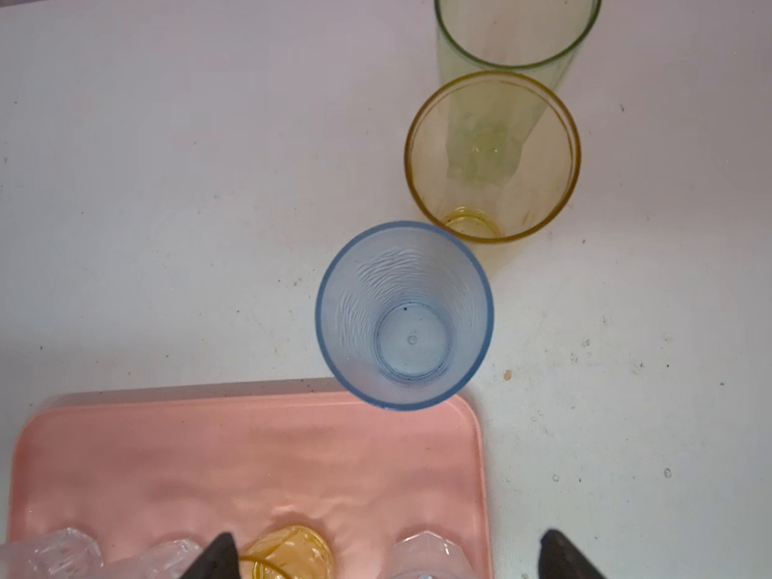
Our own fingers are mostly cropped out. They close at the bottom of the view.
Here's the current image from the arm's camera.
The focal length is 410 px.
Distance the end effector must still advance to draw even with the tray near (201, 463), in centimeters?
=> The tray near (201, 463): 19 cm.
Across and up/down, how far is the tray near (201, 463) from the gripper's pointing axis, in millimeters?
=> Move 151 mm left and 157 mm down.
